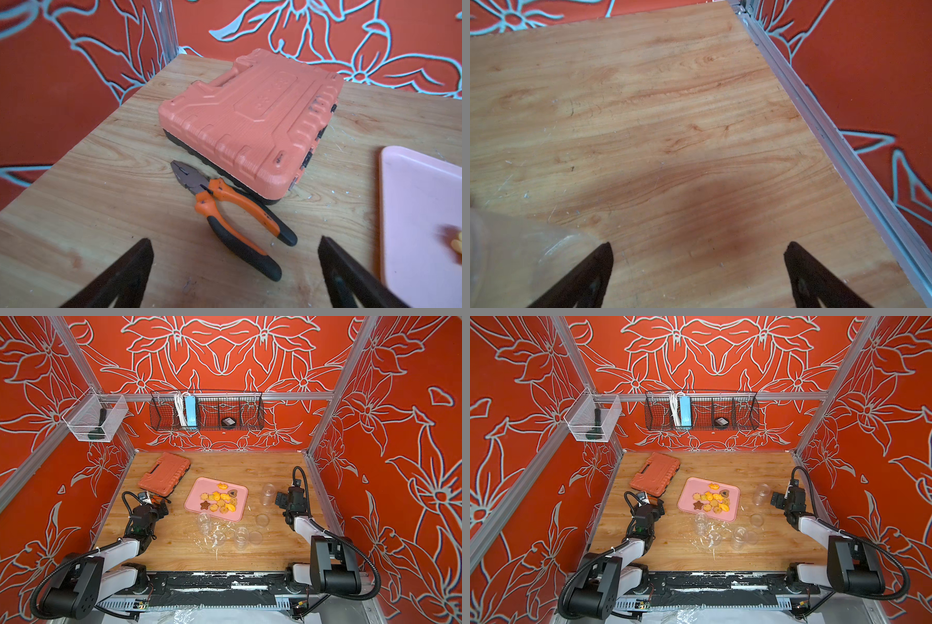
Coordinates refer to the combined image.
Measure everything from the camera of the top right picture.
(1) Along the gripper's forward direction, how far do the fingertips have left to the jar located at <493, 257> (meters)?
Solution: Around 0.038 meters
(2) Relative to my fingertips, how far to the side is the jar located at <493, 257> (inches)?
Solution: 7.3 inches to the left
